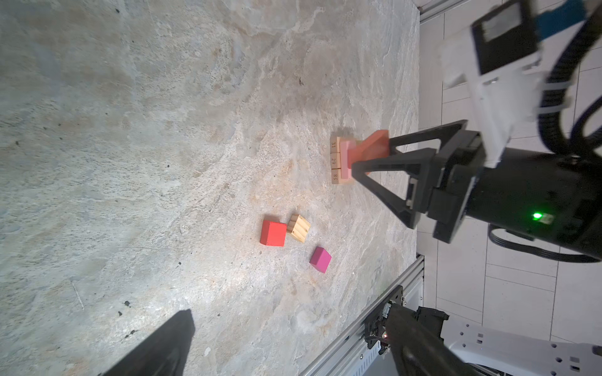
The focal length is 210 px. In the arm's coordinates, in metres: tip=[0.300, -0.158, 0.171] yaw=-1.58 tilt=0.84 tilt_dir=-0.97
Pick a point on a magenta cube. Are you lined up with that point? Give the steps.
Magenta cube: at (320, 259)
Where the gripper would land if lowered straight down: (179, 251)
Error right in the image ~ 0.210 m
Error up in the image ~ -0.046 m
Image right, in the arm's axes = (cos(yaw), sin(yaw)) = (cos(-1.58), sin(-1.58)) = (-0.009, -1.000)
Image up, in the arm's axes = (-sin(yaw), cos(yaw)) = (1.000, -0.009)
Move = error right * image right + error up * image up = 0.210 * (-0.009, -1.000) + (-0.046) * (1.000, -0.009) = (-0.048, -0.210) m
Target = tip + move = (0.300, -0.158) + (-0.048, -0.210) = (0.252, -0.368) m
Distance to move = sqrt((-0.048)**2 + (-0.210)**2) = 0.215 m
Lined up (within 0.02 m)? 0.215 >= 0.02, so no
